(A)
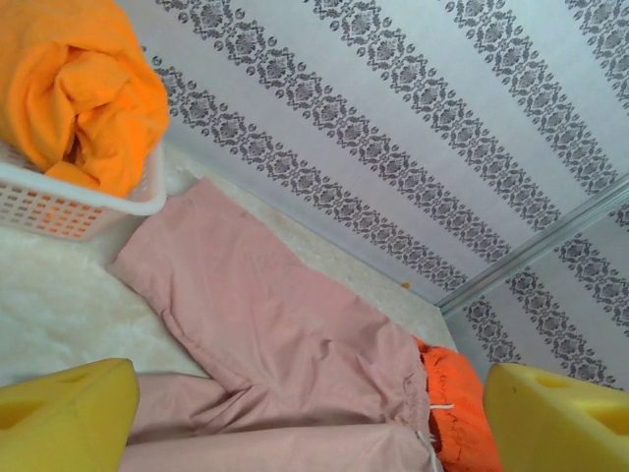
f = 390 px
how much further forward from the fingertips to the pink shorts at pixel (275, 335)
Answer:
Approx. 34.3 cm
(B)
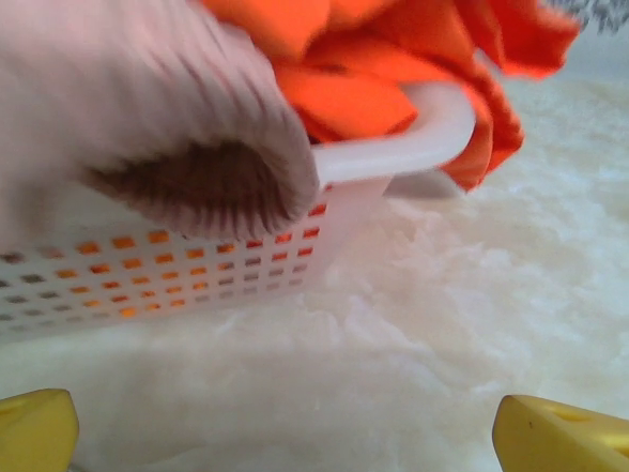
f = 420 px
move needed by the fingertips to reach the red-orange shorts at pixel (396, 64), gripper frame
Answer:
Right: 3.6 cm, up: 6.9 cm, forward: 8.4 cm
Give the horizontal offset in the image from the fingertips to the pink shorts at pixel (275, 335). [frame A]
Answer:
Left: 4.7 cm
